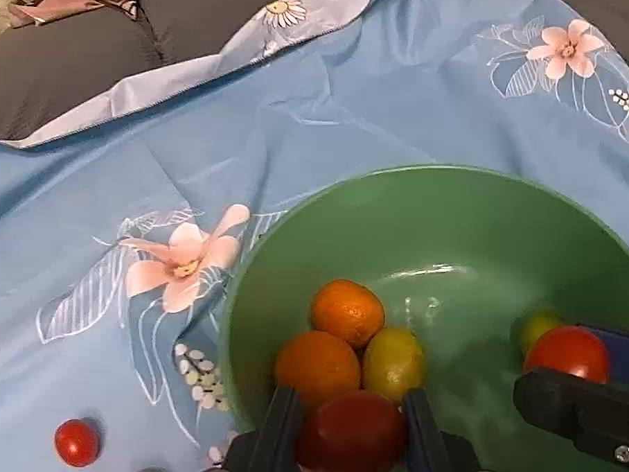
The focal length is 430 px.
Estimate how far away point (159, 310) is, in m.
0.234
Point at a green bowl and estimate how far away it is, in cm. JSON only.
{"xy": [494, 229], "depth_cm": 25.2}
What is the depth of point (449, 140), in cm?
40.3
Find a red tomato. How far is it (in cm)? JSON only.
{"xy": [352, 448], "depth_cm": 9.9}
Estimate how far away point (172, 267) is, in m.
0.274
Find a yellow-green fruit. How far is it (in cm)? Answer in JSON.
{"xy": [394, 361], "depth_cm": 21.0}
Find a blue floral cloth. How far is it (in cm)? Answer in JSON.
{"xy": [79, 188], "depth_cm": 38.3}
